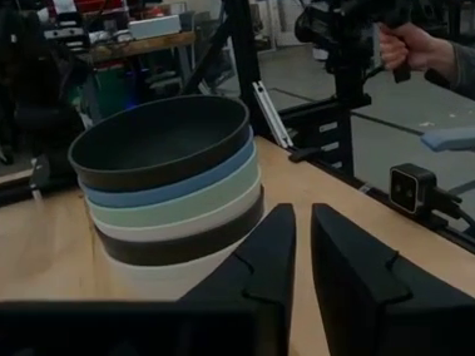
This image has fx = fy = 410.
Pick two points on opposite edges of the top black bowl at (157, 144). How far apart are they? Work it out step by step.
Real size ≈ 14.3 cm
Edges: (76, 171), (247, 114)
Size in pixels = √((247 − 76)² + (171 − 114)²) = 180 px
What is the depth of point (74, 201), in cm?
65.3
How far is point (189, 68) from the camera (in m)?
2.708
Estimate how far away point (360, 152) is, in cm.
298.1
